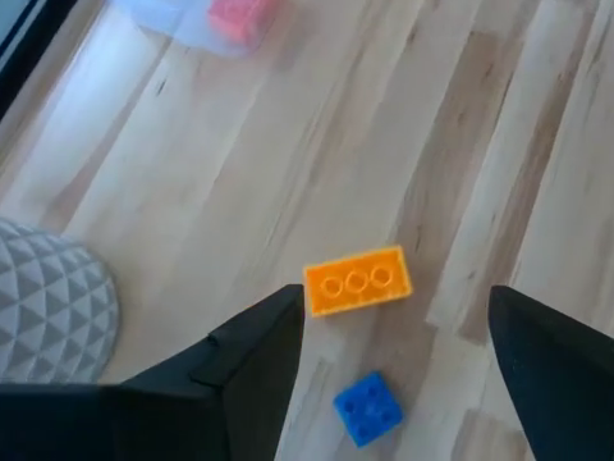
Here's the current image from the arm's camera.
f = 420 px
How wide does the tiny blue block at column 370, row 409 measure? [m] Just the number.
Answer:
0.034
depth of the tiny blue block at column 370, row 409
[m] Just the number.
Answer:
0.246
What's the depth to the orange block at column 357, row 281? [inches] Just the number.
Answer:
10.3
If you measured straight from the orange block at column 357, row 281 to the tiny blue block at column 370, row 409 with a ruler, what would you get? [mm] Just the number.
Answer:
77
